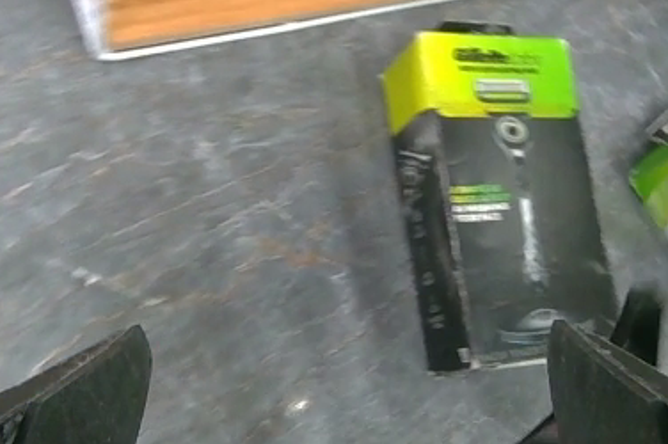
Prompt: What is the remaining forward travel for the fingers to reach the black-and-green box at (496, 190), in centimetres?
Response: Roughly 18.2 cm.

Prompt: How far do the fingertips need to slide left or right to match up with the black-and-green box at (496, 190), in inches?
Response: Right 3.0 in.

